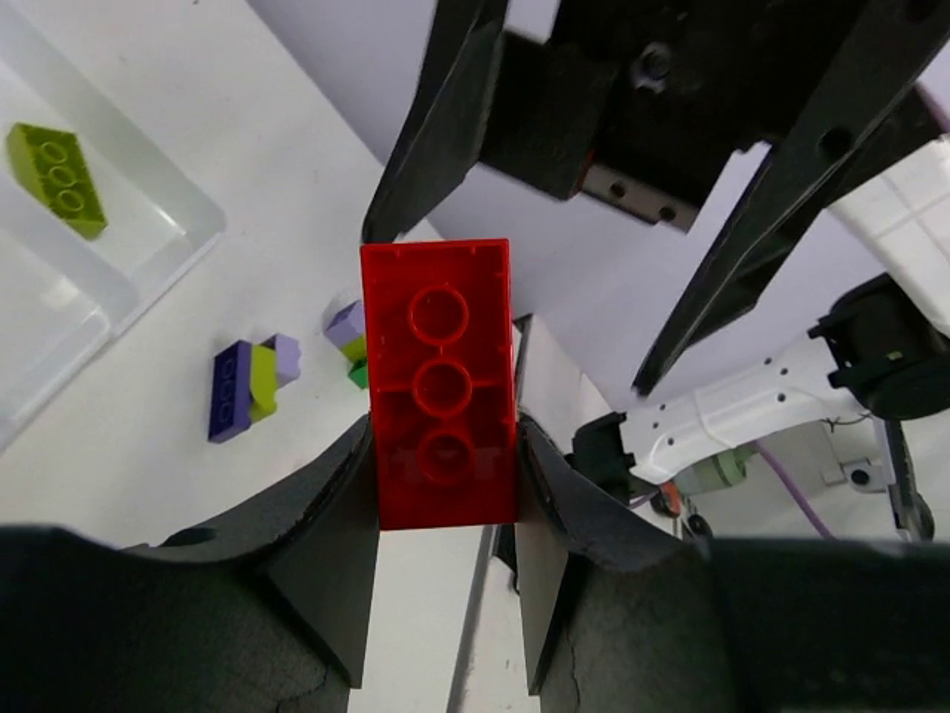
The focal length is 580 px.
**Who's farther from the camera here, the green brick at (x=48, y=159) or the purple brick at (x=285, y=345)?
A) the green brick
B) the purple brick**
B)

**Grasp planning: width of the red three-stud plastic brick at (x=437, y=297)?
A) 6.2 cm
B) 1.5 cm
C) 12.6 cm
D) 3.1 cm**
D)

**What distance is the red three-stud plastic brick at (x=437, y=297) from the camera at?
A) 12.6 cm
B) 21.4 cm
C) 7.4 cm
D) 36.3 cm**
A)

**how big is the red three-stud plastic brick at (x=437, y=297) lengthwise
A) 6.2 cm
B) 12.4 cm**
A)

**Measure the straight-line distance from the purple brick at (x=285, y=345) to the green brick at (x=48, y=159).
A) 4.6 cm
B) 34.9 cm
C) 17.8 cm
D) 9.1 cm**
C)

